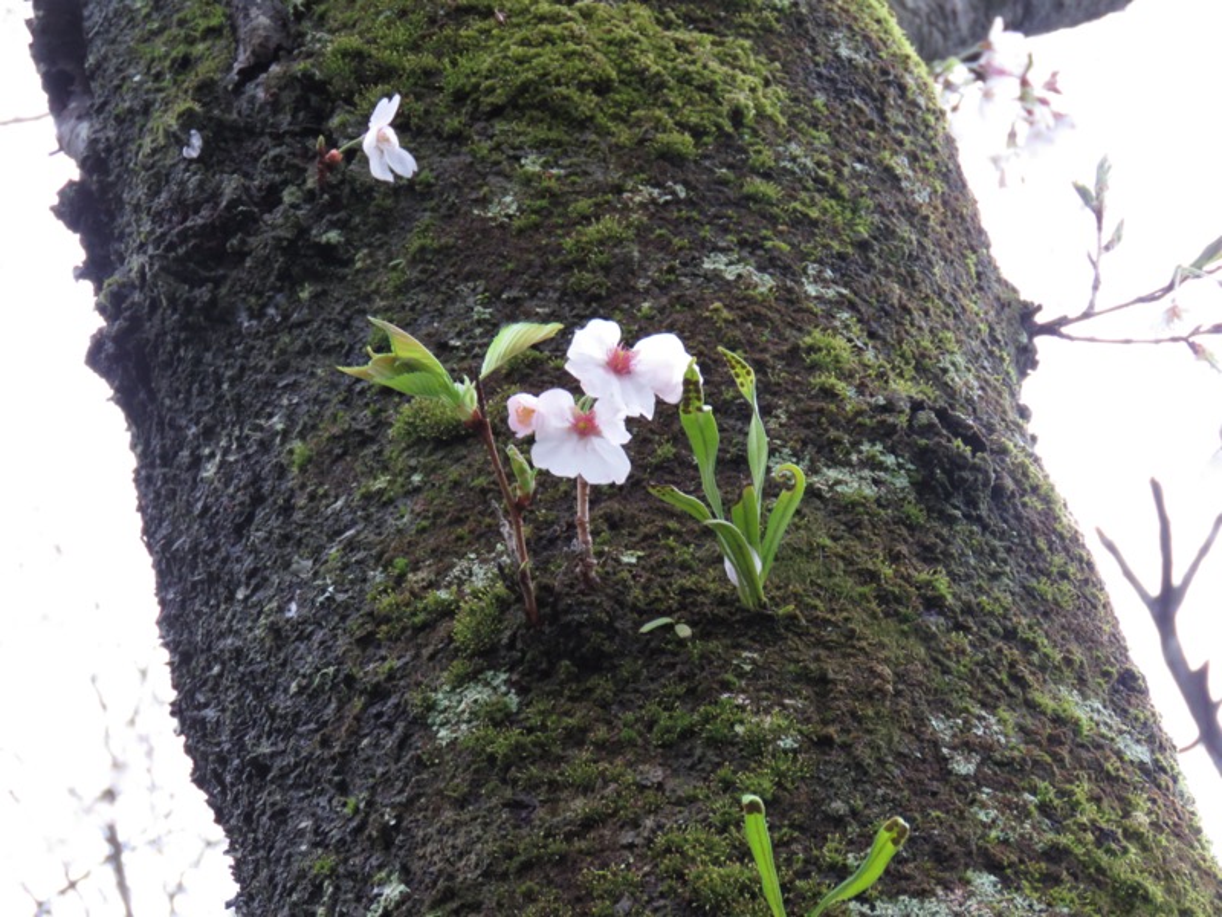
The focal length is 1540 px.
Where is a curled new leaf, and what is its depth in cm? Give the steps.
Location: (781, 514)
Edges: (761, 578), (796, 466)
Size in pixels = sqrt((796 - 761)^2 + (578 - 466)^2) = 117 px
True size: about 3.4 cm
Depth = focal length * true size / size in pixels = 1540 * 3.4 / 117 = 44.8 cm
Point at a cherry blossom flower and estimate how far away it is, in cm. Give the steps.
Location: (628, 367)
Edges: (568, 350), (682, 382)
Size in pixels = sqrt((682 - 568)^2 + (382 - 350)^2) = 118 px
True size: about 3.4 cm
Depth = focal length * true size / size in pixels = 1540 * 3.4 / 118 = 44.4 cm
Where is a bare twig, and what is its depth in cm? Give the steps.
Location: (512, 512)
Edges: (478, 381), (536, 625)
Size in pixels = sqrt((536 - 478)^2 + (625 - 381)^2) = 251 px
True size: about 7.2 cm
Depth = focal length * true size / size in pixels = 1540 * 7.2 / 251 = 44.2 cm
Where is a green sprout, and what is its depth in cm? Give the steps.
Location: (472, 413)
Edges: (378, 318), (536, 624)
Size in pixels = sqrt((536 - 378)^2 + (624 - 318)^2) = 344 px
True size: about 9.9 cm
Depth = focal length * true size / size in pixels = 1540 * 9.9 / 344 = 44.3 cm
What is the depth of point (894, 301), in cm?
57.1
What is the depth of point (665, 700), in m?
0.44
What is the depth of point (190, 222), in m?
0.59
